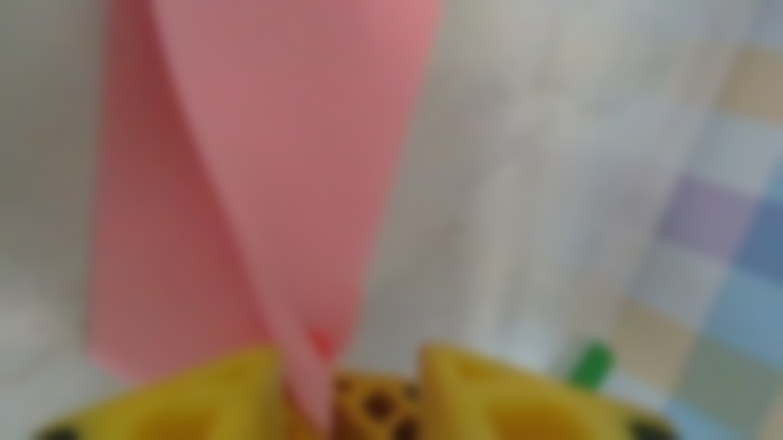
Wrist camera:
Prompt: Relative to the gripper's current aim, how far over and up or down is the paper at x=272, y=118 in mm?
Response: 20 to the left / 23 up

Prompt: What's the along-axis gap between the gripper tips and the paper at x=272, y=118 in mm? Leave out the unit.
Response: 65

